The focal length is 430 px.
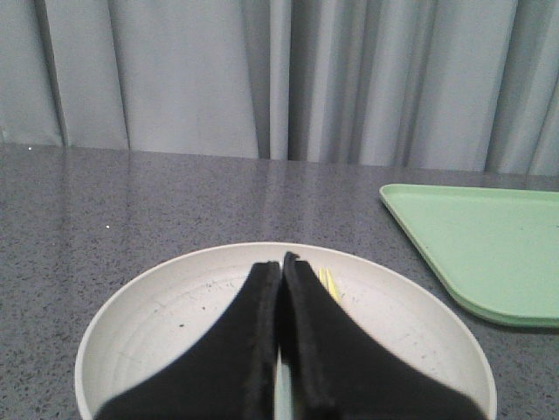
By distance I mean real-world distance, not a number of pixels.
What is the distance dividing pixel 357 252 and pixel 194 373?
32.1cm

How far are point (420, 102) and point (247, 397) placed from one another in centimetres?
66.2

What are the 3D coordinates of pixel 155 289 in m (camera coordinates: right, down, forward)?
(-0.078, 0.061, 0.268)

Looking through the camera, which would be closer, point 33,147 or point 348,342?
point 348,342

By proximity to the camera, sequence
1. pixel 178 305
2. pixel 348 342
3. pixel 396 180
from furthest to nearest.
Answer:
pixel 396 180, pixel 178 305, pixel 348 342

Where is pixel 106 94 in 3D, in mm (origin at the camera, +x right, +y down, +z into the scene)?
(-247, -137, 614)

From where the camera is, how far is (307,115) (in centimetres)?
66.1

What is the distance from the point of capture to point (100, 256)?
0.339 metres

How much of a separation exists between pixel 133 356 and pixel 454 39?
0.582m

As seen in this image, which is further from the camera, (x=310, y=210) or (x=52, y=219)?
(x=310, y=210)

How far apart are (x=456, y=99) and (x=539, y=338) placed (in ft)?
1.437

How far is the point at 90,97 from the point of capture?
0.615 m

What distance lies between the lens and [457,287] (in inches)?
12.95

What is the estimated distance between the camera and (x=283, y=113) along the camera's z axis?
64.1 centimetres

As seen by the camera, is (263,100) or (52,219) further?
(263,100)

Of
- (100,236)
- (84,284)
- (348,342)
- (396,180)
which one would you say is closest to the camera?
(348,342)

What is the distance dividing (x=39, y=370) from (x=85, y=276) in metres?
0.094

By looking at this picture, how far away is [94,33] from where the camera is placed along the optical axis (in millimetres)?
582

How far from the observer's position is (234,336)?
7.9cm

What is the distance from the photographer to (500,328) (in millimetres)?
286

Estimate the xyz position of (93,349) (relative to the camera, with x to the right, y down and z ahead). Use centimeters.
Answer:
(-8.9, 7.6, 20.6)

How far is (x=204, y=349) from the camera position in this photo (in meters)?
0.074

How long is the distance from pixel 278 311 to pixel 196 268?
0.193m
